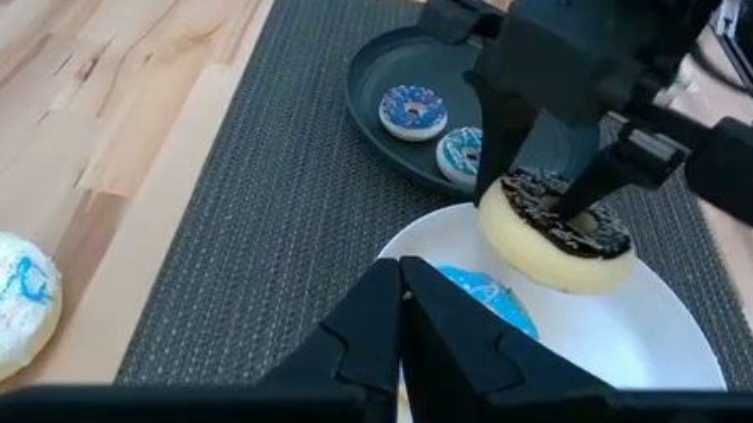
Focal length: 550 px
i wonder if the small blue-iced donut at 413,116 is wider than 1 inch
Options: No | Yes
Yes
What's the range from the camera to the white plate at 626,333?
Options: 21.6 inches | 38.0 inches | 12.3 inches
12.3 inches
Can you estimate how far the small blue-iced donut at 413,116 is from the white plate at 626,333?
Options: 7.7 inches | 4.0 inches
7.7 inches
